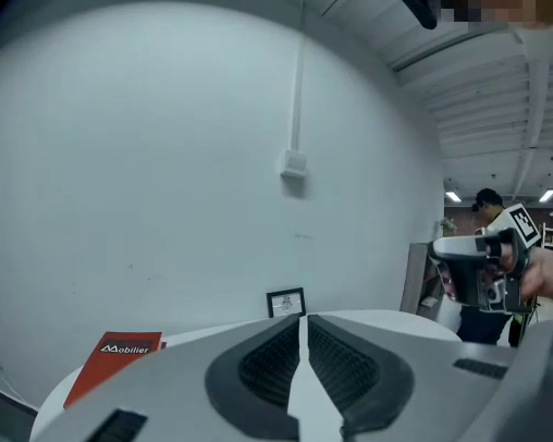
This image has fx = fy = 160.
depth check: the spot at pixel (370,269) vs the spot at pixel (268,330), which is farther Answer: spot at pixel (370,269)
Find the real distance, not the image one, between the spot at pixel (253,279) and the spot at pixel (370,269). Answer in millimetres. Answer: 651
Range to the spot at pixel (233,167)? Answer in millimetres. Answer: 543
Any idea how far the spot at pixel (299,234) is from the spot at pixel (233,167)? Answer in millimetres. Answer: 342
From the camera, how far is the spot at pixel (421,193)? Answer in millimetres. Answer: 1060
